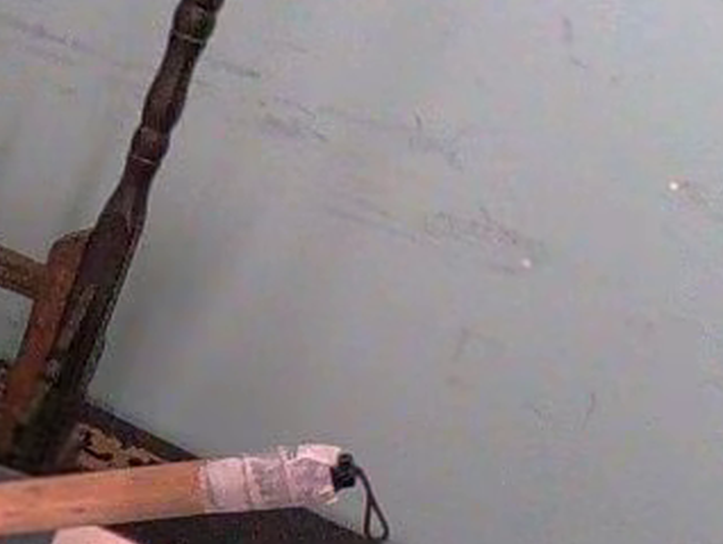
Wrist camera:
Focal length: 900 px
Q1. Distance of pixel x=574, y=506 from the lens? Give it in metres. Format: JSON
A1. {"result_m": 0.431}

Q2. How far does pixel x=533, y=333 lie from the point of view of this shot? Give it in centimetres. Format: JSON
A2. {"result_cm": 41.1}

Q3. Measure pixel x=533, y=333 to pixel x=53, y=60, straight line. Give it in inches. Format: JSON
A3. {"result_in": 9.9}

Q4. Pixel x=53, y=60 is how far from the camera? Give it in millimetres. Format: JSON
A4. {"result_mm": 406}

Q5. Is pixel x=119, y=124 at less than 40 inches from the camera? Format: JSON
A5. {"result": true}

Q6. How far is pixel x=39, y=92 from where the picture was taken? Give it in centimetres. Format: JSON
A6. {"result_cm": 41.1}

